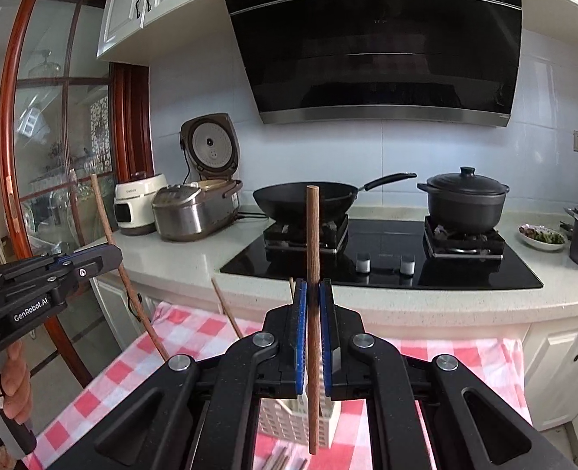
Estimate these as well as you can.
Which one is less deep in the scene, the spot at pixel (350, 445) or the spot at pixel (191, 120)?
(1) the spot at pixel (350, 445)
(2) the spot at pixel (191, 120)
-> 1
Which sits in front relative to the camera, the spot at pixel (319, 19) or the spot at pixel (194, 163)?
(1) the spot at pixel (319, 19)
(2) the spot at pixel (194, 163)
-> 1
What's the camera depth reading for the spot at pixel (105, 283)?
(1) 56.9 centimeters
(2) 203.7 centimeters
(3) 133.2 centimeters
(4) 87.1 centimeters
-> 4
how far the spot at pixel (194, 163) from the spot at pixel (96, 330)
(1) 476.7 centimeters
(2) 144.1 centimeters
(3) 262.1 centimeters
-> 2
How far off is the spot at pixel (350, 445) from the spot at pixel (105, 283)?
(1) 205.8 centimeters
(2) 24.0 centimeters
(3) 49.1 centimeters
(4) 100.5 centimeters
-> 4
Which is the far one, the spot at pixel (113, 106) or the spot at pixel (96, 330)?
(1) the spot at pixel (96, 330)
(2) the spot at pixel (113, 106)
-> 1
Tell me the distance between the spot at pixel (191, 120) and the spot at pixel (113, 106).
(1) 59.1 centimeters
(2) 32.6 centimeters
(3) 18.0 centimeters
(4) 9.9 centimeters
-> 1
